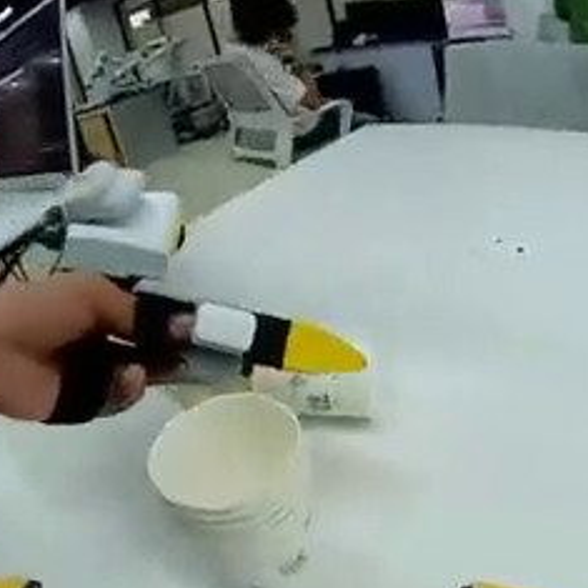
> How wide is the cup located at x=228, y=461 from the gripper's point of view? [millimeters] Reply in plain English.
The width across the cup located at x=228, y=461 works out to 65 millimeters.
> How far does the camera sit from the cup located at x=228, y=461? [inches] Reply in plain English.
In this image, the depth of the cup located at x=228, y=461 is roughly 10.4 inches.
